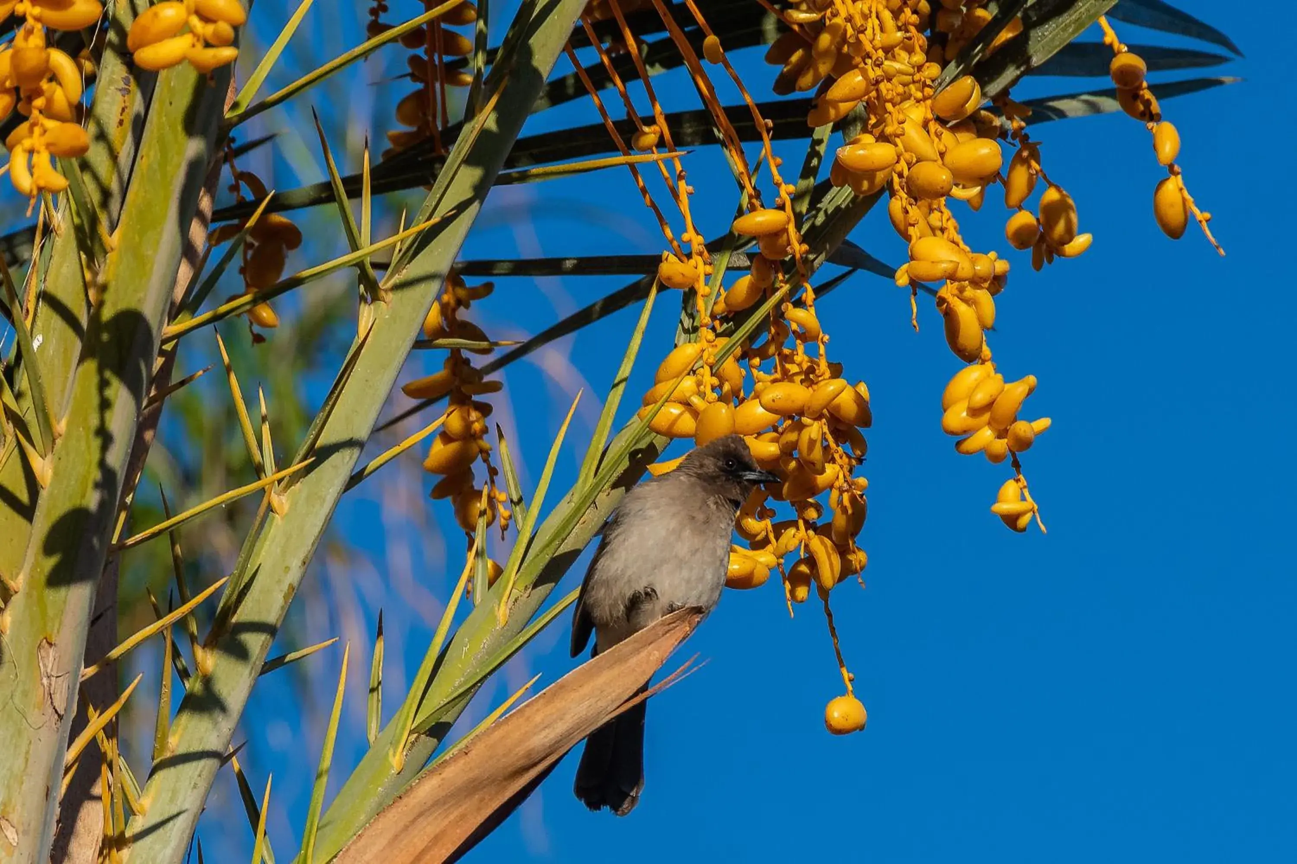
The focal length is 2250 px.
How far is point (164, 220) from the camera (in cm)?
75.7
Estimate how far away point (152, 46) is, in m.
0.683
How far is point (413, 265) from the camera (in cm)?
82.3
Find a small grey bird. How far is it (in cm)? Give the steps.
Location: (655, 585)
Opposite edges: (583, 801), (715, 440)
Span in pixels = sqrt((715 - 583)^2 + (801 - 440)^2) = 384 px
Physical span ≈ 21.4 cm
Distance = focal length * physical span / span in pixels = 2250 * 21.4 / 384 = 125.4 cm
